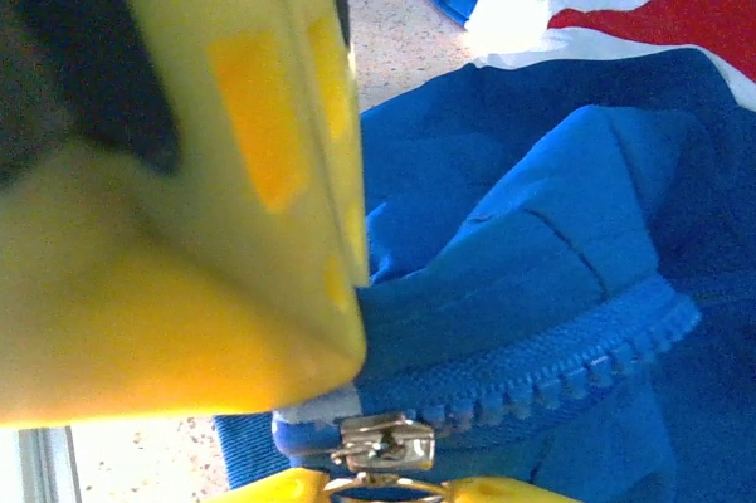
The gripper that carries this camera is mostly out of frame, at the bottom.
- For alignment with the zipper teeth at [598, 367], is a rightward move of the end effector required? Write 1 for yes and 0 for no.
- 1
